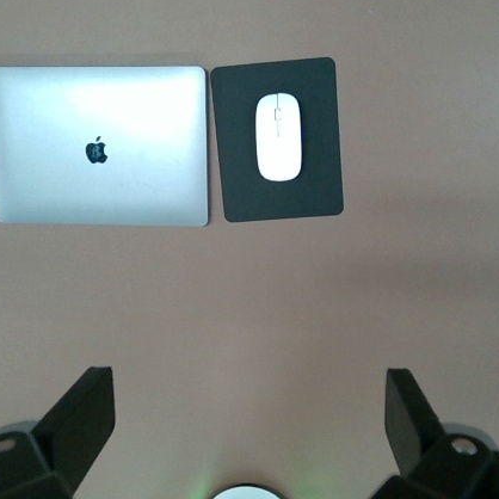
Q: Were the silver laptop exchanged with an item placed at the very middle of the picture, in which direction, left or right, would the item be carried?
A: Left.
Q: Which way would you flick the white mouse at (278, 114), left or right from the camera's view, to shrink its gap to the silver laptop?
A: Left.
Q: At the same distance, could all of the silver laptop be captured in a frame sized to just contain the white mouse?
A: No.
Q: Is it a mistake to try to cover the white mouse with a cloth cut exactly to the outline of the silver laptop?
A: No.
